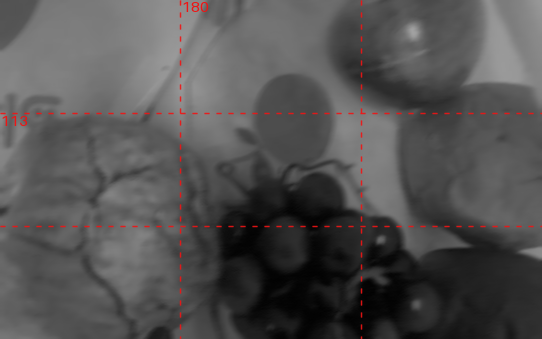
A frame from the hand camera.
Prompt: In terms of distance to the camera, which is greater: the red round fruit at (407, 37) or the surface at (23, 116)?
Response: red round fruit at (407, 37)

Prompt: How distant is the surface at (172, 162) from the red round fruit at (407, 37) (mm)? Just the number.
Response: 119

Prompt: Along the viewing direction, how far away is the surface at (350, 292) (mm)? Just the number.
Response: 153

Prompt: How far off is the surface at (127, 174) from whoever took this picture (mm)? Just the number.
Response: 95

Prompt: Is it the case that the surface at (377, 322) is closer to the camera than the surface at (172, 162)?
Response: nope

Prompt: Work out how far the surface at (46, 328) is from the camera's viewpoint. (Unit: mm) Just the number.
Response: 94

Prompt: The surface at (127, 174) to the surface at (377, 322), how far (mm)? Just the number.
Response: 104

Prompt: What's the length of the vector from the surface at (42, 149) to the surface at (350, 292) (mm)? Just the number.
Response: 122

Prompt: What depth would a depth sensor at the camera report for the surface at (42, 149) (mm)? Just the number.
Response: 96

